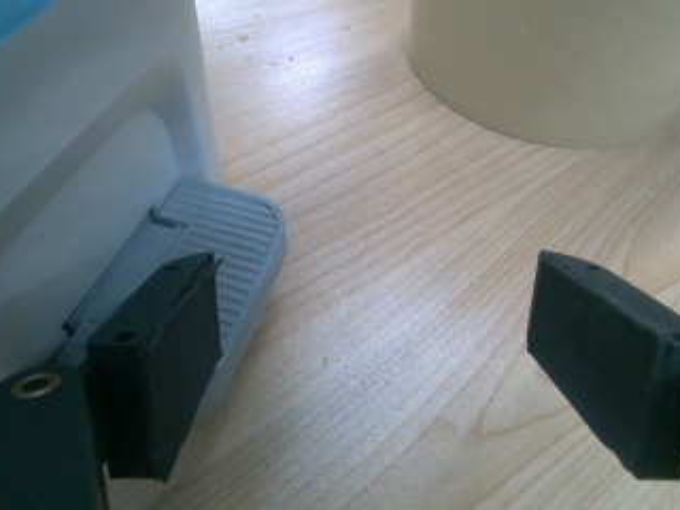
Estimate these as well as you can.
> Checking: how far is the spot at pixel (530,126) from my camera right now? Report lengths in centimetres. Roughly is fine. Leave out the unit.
20
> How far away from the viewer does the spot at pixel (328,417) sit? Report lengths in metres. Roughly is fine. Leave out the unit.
0.13
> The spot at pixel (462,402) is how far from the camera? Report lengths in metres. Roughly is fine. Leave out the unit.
0.14
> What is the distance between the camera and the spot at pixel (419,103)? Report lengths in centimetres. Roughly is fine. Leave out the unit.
21
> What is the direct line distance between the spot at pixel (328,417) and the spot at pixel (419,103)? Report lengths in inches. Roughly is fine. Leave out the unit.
6
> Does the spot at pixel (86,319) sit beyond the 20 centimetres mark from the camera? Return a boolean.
False
